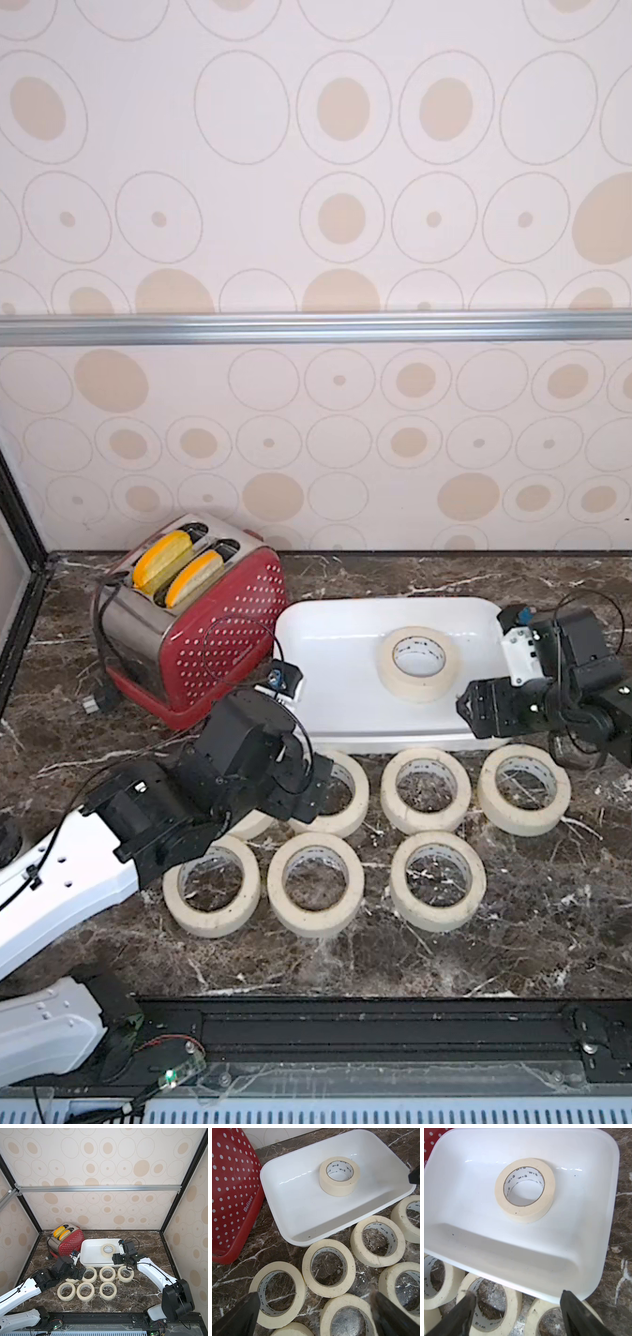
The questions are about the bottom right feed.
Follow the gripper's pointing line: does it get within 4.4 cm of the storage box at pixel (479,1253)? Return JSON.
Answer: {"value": false}
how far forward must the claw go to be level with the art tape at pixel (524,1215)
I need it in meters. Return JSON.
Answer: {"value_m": 0.135}
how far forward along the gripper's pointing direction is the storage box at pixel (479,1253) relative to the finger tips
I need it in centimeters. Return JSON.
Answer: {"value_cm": 14.2}
